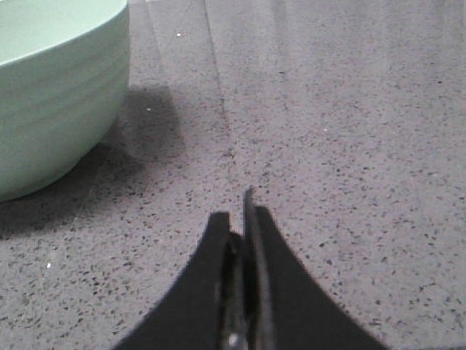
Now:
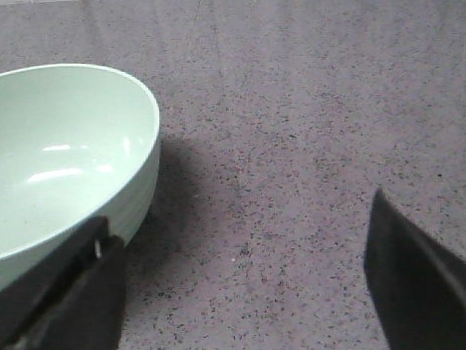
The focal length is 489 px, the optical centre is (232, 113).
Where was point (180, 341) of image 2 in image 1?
[150, 226]
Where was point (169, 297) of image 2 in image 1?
[141, 195]
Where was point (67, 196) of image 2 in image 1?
hidden
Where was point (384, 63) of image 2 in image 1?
[377, 18]
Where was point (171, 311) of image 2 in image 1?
[142, 205]
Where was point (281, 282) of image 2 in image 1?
[266, 173]
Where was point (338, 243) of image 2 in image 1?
[329, 139]
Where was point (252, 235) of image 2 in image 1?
[236, 143]
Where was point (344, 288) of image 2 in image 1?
[336, 170]
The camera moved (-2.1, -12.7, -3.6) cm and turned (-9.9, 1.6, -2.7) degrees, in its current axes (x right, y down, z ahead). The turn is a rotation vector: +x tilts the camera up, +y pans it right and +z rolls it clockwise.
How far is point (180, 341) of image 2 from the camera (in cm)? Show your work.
Same point in image 1: (150, 226)
Lens distortion: small
Corrected for the turn = (150, 226) rotated by (9.9, -1.6, 2.7) degrees = (135, 136)
Disparity in y = 136 − 341 = -205 px
Pixels from centre = 136 − 113 = 23 px
Depth = (focal length × move down − pixels from centre × move ahead) / disparity = (489 × (-12.7) − 23 × (-3.6)) / (-205) = (-6210.3 − (-82.8)) / (-205) = -6127.5 / (-205) = 29.9 cm
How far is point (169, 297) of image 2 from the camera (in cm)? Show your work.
Same point in image 1: (141, 195)
Lens distortion: small
Corrected for the turn = (141, 195) rotated by (9.9, -1.6, 2.7) degrees = (126, 105)
Disparity in y = 105 − 297 = -192 px
Pixels from centre = 105 − 113 = -8 px
Depth = (focal length × move down − pixels from centre × move ahead) / disparity = (489 × (-12.7) − (-8) × (-3.6)) / (-192) = (-6210.3 − 28.8) / (-192) = -6239.1 / (-192) = 32.5 cm
